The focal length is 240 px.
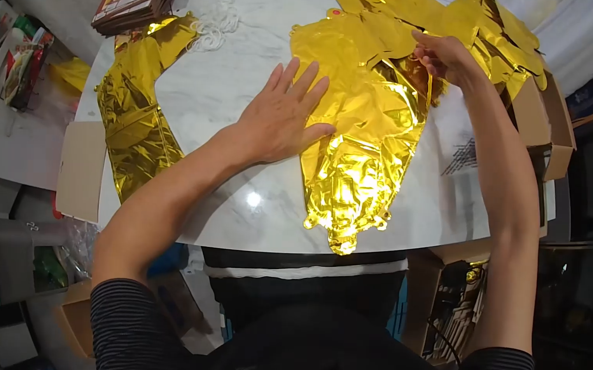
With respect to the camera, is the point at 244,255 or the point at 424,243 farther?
the point at 244,255

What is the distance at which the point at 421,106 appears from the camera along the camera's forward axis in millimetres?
353

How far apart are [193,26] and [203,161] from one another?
1.001 ft

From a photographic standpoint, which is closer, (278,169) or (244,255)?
(278,169)

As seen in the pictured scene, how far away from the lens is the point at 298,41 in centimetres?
36.4

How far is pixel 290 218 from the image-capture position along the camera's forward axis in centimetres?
33.3

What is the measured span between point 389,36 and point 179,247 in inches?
36.84

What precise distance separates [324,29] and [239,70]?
177 mm

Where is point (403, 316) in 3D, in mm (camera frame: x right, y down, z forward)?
(325, 413, 602)

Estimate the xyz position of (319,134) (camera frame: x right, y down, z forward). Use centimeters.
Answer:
(3.2, -7.2, 33.4)

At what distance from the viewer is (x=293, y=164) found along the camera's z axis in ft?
1.129

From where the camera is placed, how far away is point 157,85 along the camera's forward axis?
35.3 cm

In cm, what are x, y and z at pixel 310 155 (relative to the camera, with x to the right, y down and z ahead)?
(2.0, -4.3, 34.7)

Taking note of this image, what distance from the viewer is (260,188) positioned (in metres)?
0.339

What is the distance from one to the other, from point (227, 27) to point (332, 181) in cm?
34.4

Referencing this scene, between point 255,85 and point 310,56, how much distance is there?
11.0cm

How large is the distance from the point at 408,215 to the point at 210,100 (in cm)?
36.4

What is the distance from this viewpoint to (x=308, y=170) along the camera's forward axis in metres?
0.340

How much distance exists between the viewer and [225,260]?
1.535 ft

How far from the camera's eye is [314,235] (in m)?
0.332
